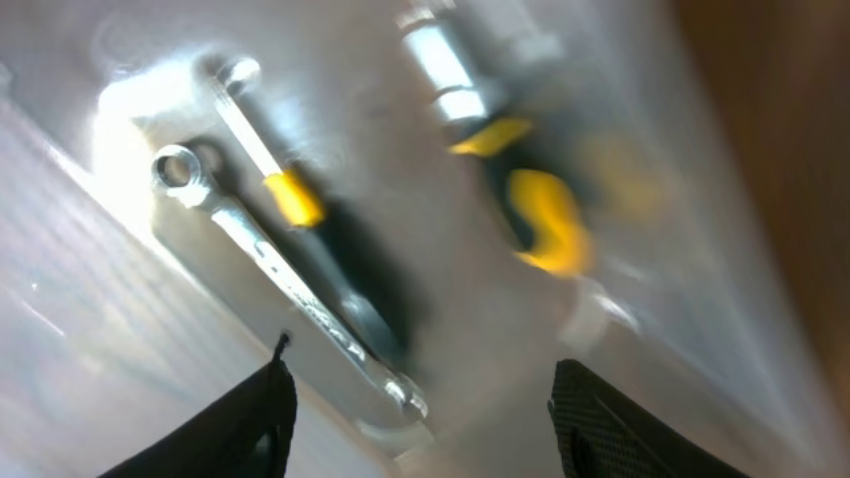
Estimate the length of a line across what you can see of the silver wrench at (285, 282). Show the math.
Real size ≈ 18.1 cm
Endpoints: (157, 153), (420, 417)
Apparent size = √((420 - 157)² + (417 - 153)²) = 373 px
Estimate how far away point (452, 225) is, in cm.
19.6
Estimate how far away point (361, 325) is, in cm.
21.2
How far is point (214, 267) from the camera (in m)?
0.195
